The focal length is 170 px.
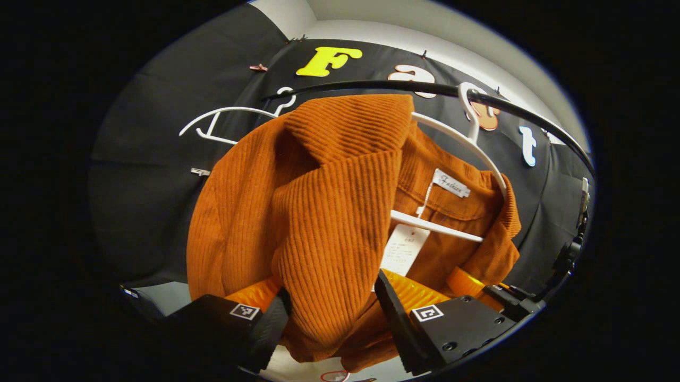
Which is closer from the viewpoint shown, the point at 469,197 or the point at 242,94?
the point at 469,197

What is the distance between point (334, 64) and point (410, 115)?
84.3cm

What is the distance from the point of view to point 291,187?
0.102 m

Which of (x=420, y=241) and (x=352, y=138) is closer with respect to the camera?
(x=352, y=138)

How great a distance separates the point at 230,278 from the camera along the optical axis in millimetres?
105

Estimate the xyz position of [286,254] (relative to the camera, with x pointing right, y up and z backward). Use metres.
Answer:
(-0.031, -0.040, -0.089)

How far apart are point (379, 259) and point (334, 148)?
77mm

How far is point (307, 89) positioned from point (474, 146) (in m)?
0.326

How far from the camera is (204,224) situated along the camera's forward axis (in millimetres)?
99

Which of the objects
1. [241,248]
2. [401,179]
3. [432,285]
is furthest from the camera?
[432,285]

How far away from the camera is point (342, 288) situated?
3.39 inches

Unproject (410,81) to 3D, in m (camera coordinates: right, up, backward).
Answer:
(0.093, 0.167, -0.163)

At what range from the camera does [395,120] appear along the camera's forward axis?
3.72 inches

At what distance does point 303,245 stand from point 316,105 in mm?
100

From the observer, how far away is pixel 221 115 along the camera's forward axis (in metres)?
0.637

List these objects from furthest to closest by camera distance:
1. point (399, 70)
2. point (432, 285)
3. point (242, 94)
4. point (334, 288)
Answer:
point (242, 94) > point (399, 70) > point (432, 285) > point (334, 288)

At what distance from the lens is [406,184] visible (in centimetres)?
14.9

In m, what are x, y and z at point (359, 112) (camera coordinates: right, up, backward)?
(0.013, 0.060, -0.098)

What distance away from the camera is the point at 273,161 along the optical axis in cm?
10.6

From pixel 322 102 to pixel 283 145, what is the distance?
44 millimetres

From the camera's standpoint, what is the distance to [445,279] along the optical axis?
0.176m

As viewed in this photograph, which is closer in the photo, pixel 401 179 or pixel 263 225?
pixel 263 225

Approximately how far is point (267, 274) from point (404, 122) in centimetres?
16.4
